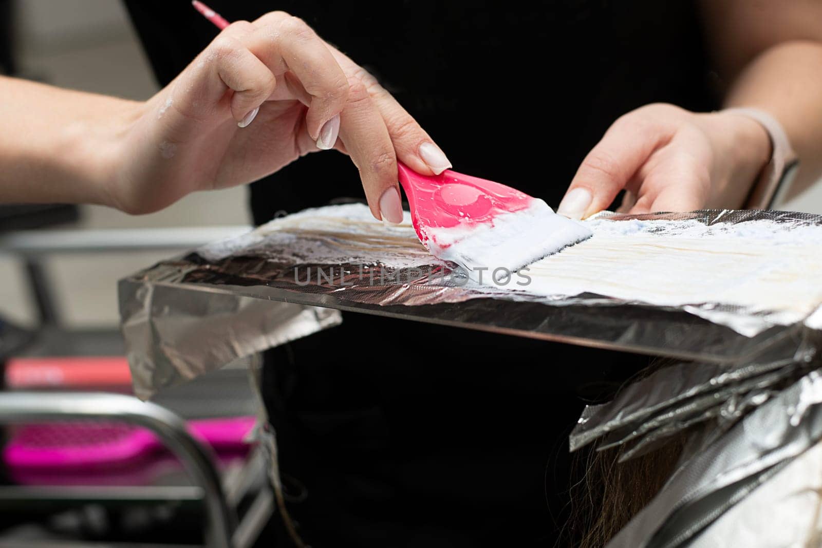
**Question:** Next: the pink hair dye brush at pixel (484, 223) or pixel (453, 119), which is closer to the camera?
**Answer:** the pink hair dye brush at pixel (484, 223)

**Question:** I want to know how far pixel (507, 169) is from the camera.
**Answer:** 22.3 in

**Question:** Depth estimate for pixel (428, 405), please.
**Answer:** 22.1 in

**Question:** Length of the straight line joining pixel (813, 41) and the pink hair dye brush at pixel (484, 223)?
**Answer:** 10.1 in

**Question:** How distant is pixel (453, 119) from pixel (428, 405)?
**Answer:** 6.2 in

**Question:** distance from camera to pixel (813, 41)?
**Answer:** 22.5 in

